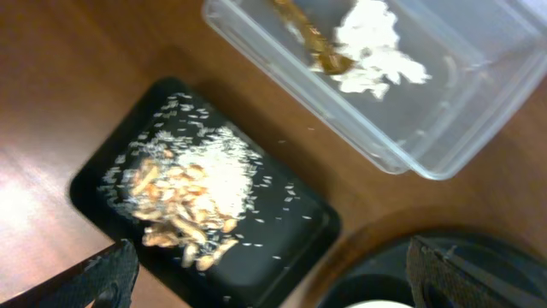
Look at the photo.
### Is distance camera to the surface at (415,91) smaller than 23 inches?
yes

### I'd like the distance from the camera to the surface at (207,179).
In this image, the depth of the surface at (207,179) is roughly 13.5 inches.

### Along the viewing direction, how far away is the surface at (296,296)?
The range from the camera to the surface at (296,296) is 13.6 inches.

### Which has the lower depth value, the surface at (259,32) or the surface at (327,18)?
Looking at the surface at (259,32) and the surface at (327,18), the camera sits closer to the surface at (259,32).

